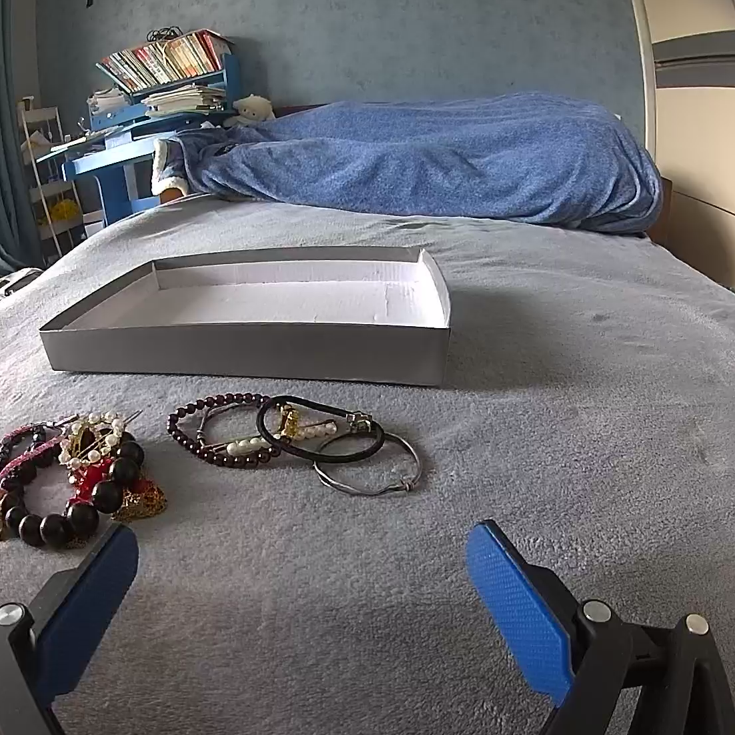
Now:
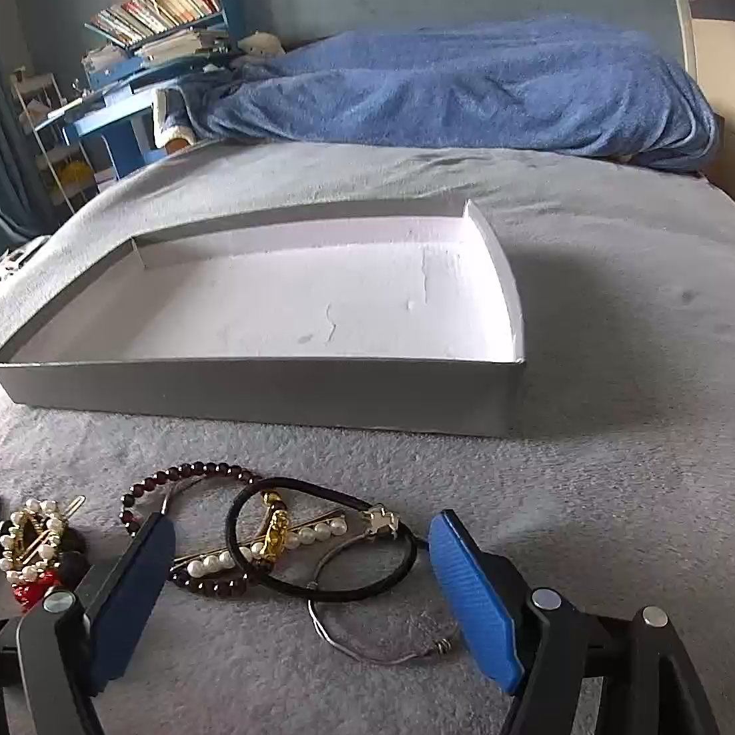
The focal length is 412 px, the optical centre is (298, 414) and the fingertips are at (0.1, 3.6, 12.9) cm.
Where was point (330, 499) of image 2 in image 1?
[325, 411]
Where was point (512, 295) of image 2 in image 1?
[445, 296]
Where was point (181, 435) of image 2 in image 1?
[211, 385]
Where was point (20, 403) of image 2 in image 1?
[58, 369]
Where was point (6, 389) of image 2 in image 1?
[49, 355]
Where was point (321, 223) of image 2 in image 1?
[308, 263]
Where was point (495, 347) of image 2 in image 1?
[431, 325]
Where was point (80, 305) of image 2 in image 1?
[109, 305]
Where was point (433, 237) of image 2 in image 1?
[394, 277]
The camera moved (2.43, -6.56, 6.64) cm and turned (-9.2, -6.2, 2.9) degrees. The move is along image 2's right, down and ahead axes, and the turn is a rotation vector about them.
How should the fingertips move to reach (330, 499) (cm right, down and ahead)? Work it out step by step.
In image 1: (325, 411)
Lens distortion: small
Corrected for the turn = (325, 411) rotated by (9.2, 6.2, -2.9) degrees = (369, 341)
Disparity in y = 341 − 499 = -158 px
Pixels from centre = 341 − 414 = -73 px
Depth = (focal length × move down − pixels from centre × move ahead) ÷ disparity = (412 × (-6.56) − (-73) × 6.64) ÷ (-158) = (-2702.72 − (-484.72)) ÷ (-158) = -2218 ÷ (-158) = 14.0 cm
Right of the camera = (x − centre x) × depth ÷ focal length = (330 − 298) × 14.0 ÷ 412 = 1.1 cm
Down from the camera = (y − centre y) × depth ÷ focal length = (499 − 414) × 14.0 ÷ 412 = 2.9 cm
Offset = (right, down, depth) − fingertips = (1.1, 2.9, 14.0) − (0.1, 3.6, 12.9) = (1.0, -0.7, 1.1) cm
If I closed now, would that point be between the fingertips? maybe
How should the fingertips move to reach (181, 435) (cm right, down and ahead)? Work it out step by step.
In image 1: (211, 385)
Lens distortion: small
Corrected for the turn = (211, 385) rotated by (9.2, 6.2, -2.9) degrees = (252, 322)
Disparity in y = 322 − 435 = -113 px
Pixels from centre = 322 − 414 = -92 px
Depth = (focal length × move down − pixels from centre × move ahead) ÷ disparity = (412 × (-6.56) − (-92) × 6.64) ÷ (-113) = (-2702.72 − (-610.88)) ÷ (-113) = -2091.84 ÷ (-113) = 18.5 cm
Right of the camera ≈ -5.4 cm
Down from the camera ≈ 1.0 cm
Offset = (right, down, depth) − fingertips = (-5.4, 1.0, 18.5) − (0.1, 3.6, 12.9) = (-5.5, -2.6, 5.6) cm
If I closed now, would that point be between the fingertips? no
